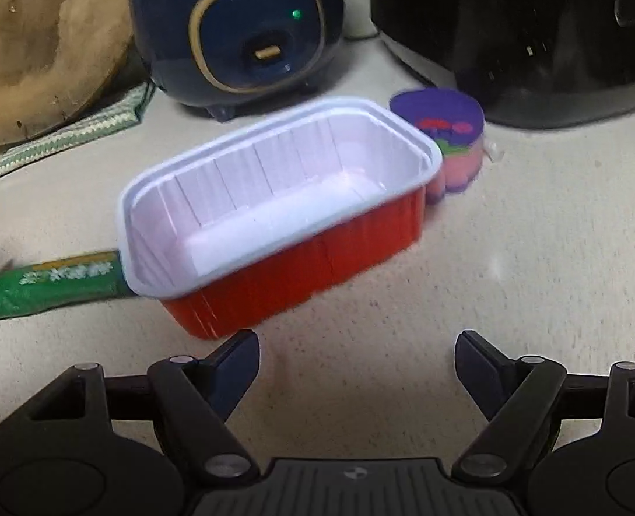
Query: Which would the camera see as farther away: the surface at <296, 101> or the surface at <129, 87>?
Result: Farther: the surface at <129, 87>
Query: Which of the two, the surface at <83, 266> or the surface at <334, 423>, is further from the camera?
Result: Probably the surface at <83, 266>.
Query: From this vantage point, how far off is the surface at <40, 346>?
Result: Estimated at 24.4 cm.
Query: How far back from the lens is the surface at <158, 197>?
Result: 26.6 cm, roughly.
